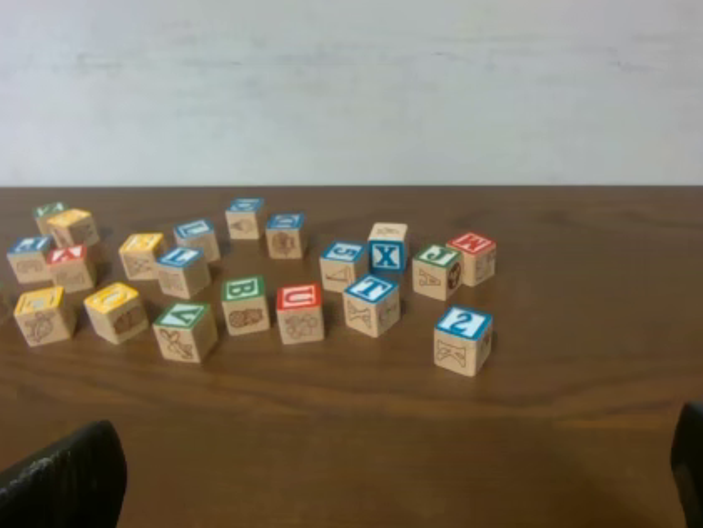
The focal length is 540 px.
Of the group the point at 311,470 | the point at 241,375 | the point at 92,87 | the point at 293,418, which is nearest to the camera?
the point at 311,470

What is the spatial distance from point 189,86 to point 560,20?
39.1 cm

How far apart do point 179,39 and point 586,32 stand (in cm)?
41.4

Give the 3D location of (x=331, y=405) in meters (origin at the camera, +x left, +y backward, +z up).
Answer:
(0.012, -0.335, -0.087)

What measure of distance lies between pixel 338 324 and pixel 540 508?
19.3cm

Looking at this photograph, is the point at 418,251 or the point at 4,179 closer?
the point at 418,251

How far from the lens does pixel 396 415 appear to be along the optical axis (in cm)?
32.3

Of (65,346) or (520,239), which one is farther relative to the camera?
(520,239)

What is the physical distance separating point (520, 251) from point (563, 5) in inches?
9.41

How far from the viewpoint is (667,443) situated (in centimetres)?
28.6

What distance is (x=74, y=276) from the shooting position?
18.39 inches

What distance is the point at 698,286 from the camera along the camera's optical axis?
40.6cm

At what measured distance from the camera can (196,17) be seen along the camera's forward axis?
0.566 m

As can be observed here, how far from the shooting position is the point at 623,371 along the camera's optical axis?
33.5 cm

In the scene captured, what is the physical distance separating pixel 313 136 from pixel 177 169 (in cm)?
17.4

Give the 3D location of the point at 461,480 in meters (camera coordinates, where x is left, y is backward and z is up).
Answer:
(-0.058, -0.280, -0.113)

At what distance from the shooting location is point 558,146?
0.565 meters

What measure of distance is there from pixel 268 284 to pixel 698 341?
326mm

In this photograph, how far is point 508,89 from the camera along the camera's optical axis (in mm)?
545

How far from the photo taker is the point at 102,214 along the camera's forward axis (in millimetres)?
615

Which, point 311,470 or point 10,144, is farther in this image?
point 10,144

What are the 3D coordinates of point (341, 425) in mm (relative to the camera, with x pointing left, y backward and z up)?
(5, -321, -95)

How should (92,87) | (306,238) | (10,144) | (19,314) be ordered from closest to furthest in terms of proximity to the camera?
(19,314)
(306,238)
(92,87)
(10,144)
